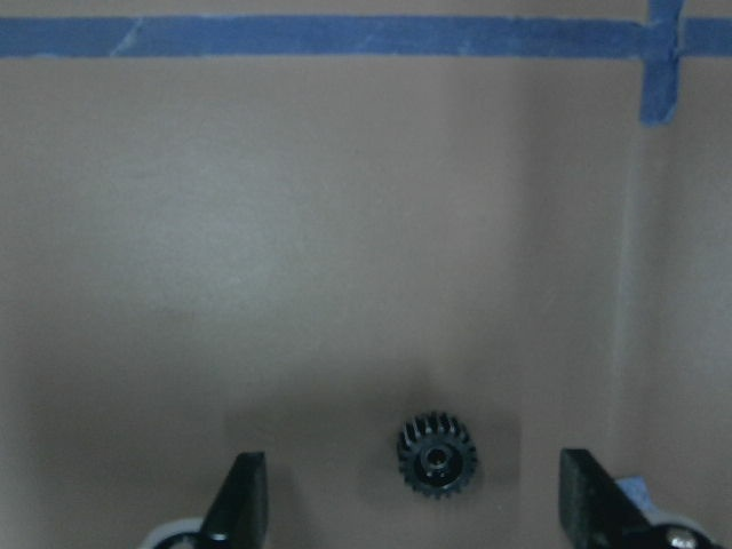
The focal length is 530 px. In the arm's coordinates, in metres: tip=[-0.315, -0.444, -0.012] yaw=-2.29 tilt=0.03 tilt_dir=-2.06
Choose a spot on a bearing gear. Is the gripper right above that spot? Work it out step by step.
Bearing gear: pixel (436, 448)
Spot straight below the gripper: (410, 466)
Offset right in the image ≈ 0.007 m
Offset up in the image ≈ 0.009 m
Image right, in the arm's axes = (cos(yaw), sin(yaw)) = (cos(-2.29), sin(-2.29)) = (-0.659, -0.752)
Image up, in the arm's axes = (-sin(yaw), cos(yaw)) = (0.752, -0.659)
Move = offset right × image right + offset up × image up = 0.007 × (-0.659, -0.752) + 0.009 × (0.752, -0.659) = (0.002, -0.011) m
New position = tip + move = (-0.315, -0.444) + (0.002, -0.011) = (-0.313, -0.455) m
Distance to move = √(0.002² + (-0.011)²) = 0.011 m
Lined up (within 0.02 m)? 0.011 < 0.02, so yes
